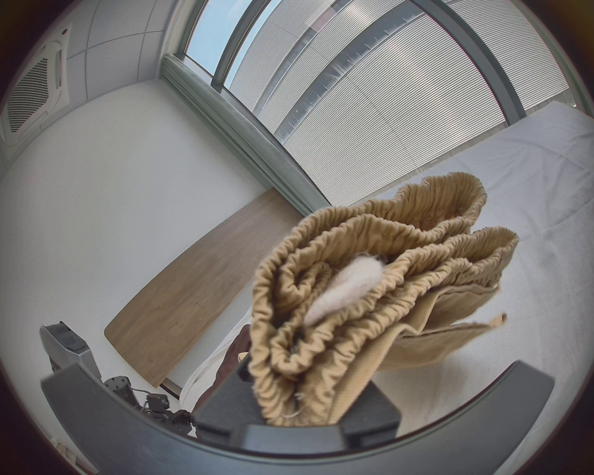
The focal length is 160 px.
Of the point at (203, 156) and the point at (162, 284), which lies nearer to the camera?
the point at (162, 284)
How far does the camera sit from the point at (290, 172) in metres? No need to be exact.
approximately 1.11 meters
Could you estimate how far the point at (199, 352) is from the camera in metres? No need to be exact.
approximately 0.65 meters
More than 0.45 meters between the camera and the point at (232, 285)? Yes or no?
yes
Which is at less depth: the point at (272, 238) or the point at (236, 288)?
the point at (236, 288)
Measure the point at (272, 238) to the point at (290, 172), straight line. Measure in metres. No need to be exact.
approximately 0.50 meters
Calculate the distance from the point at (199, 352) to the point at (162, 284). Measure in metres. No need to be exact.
approximately 0.40 meters
